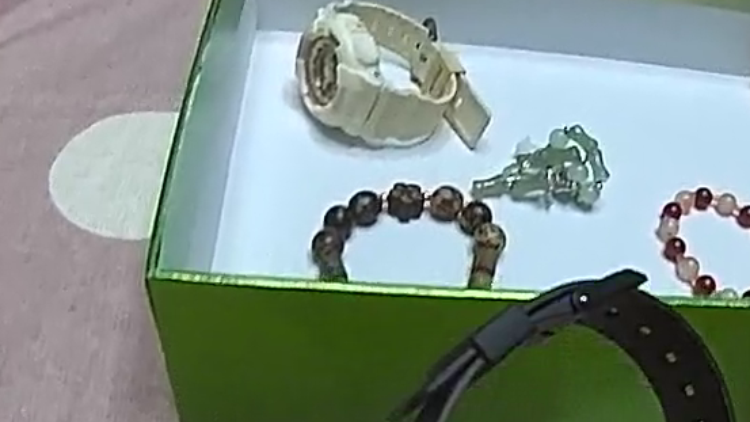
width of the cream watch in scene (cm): 8
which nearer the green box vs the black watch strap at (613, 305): black watch strap
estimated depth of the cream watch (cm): 30
